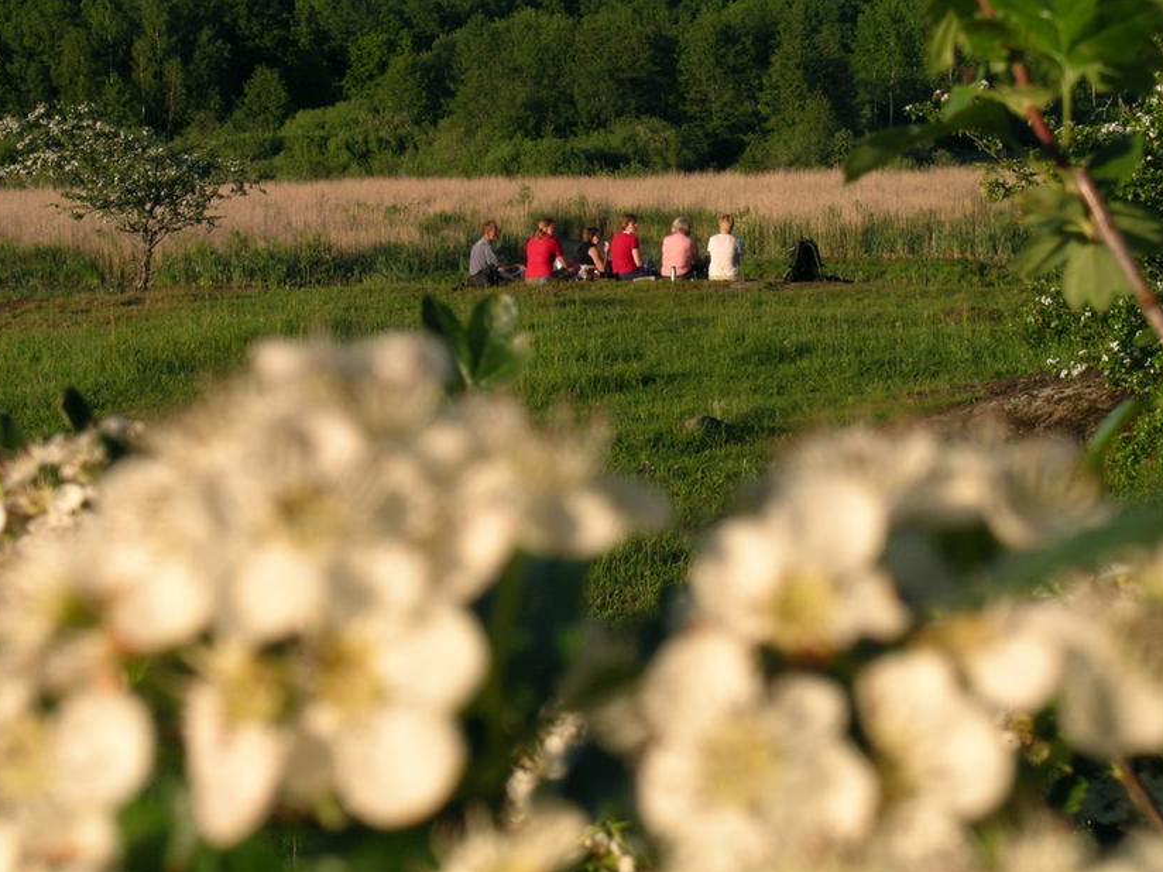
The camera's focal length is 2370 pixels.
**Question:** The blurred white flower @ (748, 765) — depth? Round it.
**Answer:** 15 centimetres

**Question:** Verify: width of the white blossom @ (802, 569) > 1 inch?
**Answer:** no

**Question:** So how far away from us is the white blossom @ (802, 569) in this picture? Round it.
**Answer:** 15 centimetres

